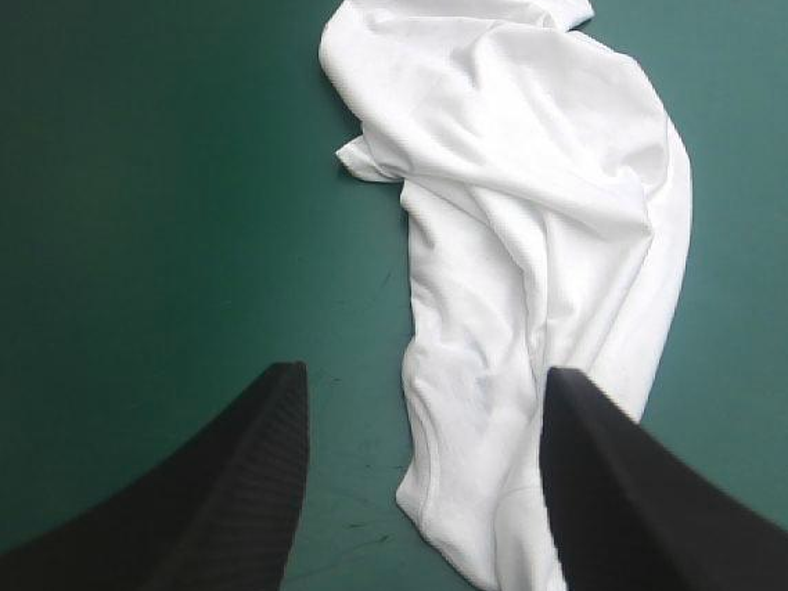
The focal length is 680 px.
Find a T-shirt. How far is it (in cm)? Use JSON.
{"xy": [531, 183], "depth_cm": 48.5}
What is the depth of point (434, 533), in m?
0.41
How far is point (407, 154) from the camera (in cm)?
50.6
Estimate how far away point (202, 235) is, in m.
0.50
